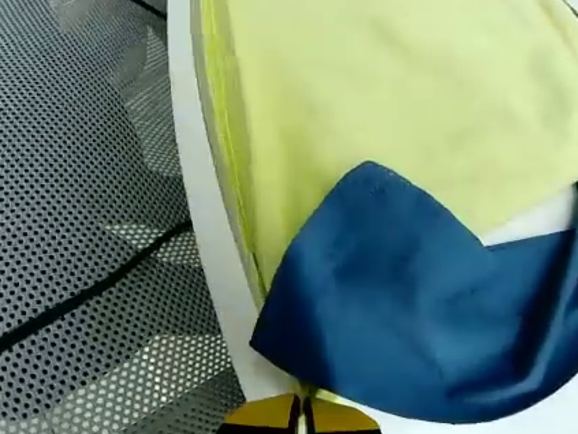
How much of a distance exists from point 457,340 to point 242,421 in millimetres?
91

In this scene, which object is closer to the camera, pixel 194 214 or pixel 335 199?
pixel 335 199

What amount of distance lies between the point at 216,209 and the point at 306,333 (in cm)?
6.7

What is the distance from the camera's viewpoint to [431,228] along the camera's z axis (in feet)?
0.336

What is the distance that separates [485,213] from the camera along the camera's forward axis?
110mm

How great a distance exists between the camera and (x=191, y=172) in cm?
13.3

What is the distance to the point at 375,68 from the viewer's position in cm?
13.0

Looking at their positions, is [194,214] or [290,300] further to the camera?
[194,214]

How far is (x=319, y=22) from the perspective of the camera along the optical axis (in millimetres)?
140

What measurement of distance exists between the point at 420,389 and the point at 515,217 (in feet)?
0.305

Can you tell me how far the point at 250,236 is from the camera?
0.123 meters

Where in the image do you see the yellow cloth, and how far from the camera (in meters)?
[390,62], 0.130 meters

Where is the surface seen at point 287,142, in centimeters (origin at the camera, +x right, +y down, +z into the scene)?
(-0.1, -3.3, 12.6)

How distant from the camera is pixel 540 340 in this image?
0.283ft

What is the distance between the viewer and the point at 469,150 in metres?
0.116

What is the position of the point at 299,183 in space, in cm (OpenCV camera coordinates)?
(0.5, -1.4, 12.2)

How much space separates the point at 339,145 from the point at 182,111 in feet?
0.277
